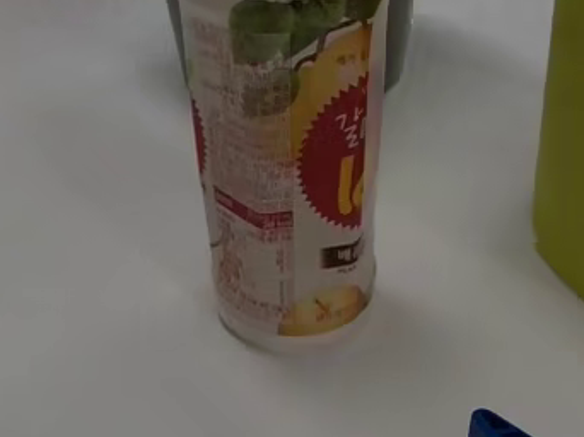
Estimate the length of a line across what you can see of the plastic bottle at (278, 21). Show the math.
True size ≈ 6.2 cm
Edges: (180, 16), (385, 27)
Size in pixels = √((385 - 180)² + (27 - 16)²) = 205 px
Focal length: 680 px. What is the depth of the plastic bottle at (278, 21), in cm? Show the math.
Depth = focal length × true size / size in pixels = 680 × 6.2 / 205 = 20.6 cm
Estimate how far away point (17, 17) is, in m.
0.64
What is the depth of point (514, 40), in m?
0.49
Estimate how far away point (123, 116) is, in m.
0.46
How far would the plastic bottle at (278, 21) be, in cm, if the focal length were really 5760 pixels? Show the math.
Depth = focal length × true size / size in pixels = 5760 × 6.2 / 205 = 174.2 cm
